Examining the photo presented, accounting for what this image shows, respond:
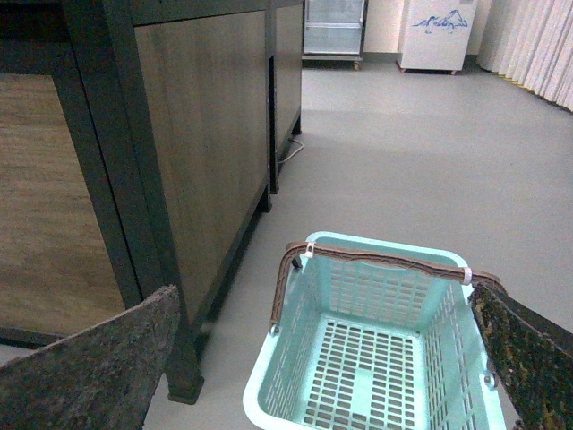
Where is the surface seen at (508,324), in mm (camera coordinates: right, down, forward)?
(55, 26, 87)

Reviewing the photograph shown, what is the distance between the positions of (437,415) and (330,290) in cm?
27.9

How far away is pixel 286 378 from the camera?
53.7cm

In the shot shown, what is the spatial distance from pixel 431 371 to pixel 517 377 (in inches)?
24.13

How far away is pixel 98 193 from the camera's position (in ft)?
1.385

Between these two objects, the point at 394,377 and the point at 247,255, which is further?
the point at 247,255

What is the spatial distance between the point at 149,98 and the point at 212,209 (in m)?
0.270

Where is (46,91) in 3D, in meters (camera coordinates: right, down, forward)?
(-0.251, -0.134, 0.370)

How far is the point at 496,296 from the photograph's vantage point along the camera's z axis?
9.2 centimetres

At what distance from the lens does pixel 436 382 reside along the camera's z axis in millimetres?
582

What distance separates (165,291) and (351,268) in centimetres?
62.0

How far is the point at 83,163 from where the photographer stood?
40.4cm

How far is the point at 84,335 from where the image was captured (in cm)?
6.9

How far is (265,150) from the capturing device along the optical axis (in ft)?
3.578

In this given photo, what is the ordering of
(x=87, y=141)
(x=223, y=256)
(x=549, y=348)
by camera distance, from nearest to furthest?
(x=549, y=348), (x=87, y=141), (x=223, y=256)

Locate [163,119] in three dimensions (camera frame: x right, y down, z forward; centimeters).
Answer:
(-15.3, -12.5, 44.4)

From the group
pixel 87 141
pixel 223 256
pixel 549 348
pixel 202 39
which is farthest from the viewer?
pixel 223 256

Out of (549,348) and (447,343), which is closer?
(549,348)

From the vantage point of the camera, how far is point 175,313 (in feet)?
0.331

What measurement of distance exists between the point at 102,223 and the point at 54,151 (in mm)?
98

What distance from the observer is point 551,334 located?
7.6 cm

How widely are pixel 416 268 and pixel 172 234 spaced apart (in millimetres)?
333

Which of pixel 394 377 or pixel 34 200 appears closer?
pixel 34 200
